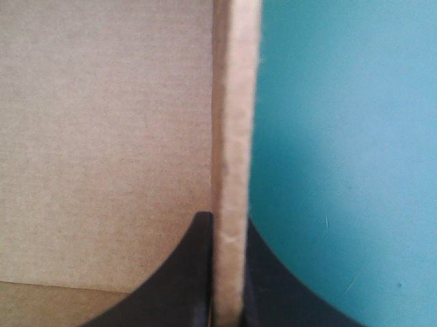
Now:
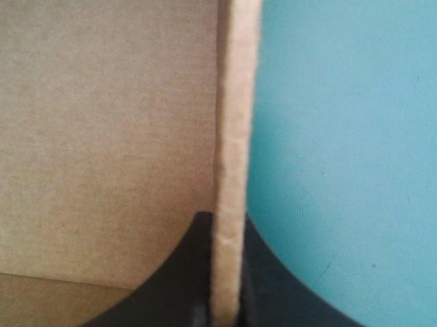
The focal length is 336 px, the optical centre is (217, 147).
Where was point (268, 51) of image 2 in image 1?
[297, 68]
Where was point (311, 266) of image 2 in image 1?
[336, 281]
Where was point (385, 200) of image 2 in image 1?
[416, 218]
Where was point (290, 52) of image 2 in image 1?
[319, 68]
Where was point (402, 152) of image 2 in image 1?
out of view
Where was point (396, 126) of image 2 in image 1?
[429, 141]
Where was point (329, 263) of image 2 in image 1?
[355, 280]
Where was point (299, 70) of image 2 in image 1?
[327, 85]
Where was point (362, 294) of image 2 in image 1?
[389, 314]
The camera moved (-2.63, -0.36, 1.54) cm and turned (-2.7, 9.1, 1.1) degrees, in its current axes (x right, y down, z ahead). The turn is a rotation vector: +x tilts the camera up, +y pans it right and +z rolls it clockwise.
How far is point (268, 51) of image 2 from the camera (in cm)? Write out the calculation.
Match in image 1: (297, 68)
Lens distortion: small
With the camera's turn undone = (297, 68) rotated by (2.7, -9.1, -1.1) degrees = (241, 52)
Disparity in x = 241 - 268 = -27 px
Pixels from centre = 241 - 217 = 24 px
Depth = (focal length * move right - pixels from centre * move ahead) / disparity = (336 * (-2.63) - 24 * 1.54) / (-27) = (-883.68 - 36.96) / (-27) = -920.64 / (-27) = 34.1 cm
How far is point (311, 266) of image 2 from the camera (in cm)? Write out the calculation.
Match in image 1: (336, 281)
Lens distortion: small
With the camera's turn undone = (336, 281) rotated by (2.7, -9.1, -1.1) degrees = (279, 256)
Disparity in x = 279 - 311 = -32 px
Pixels from centre = 279 - 217 = 62 px
Depth = (focal length * move right - pixels from centre * move ahead) / disparity = (336 * (-2.63) - 62 * 1.54) / (-32) = (-883.68 - 95.48) / (-32) = -979.16 / (-32) = 30.6 cm
